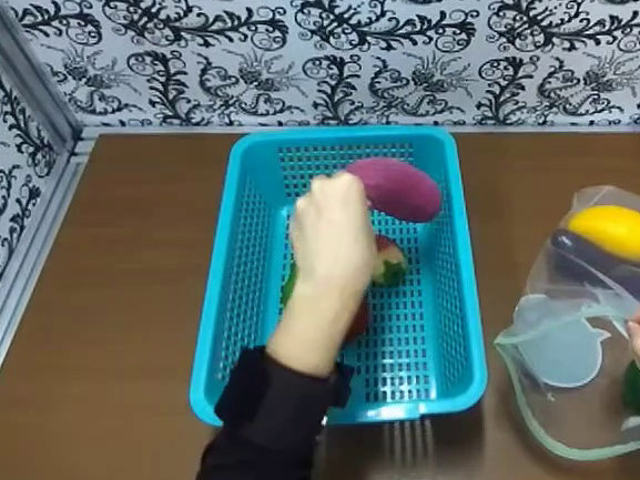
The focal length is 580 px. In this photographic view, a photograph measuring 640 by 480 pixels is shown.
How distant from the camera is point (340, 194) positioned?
1.358 feet

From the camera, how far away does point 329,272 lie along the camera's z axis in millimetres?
402

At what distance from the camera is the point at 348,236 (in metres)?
0.409

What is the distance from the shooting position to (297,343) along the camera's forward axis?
39.9 centimetres

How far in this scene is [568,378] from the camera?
0.582 meters

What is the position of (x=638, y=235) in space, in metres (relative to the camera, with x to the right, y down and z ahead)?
(0.373, -0.005, 0.632)

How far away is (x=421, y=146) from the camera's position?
700mm

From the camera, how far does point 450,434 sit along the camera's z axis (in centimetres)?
58.6

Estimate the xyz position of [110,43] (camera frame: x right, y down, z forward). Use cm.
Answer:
(-26.9, -25.7, 81.2)

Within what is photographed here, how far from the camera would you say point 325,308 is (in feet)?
1.308

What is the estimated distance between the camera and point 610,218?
0.645m

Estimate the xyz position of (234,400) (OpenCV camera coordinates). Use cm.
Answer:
(-5.6, 10.6, 40.2)
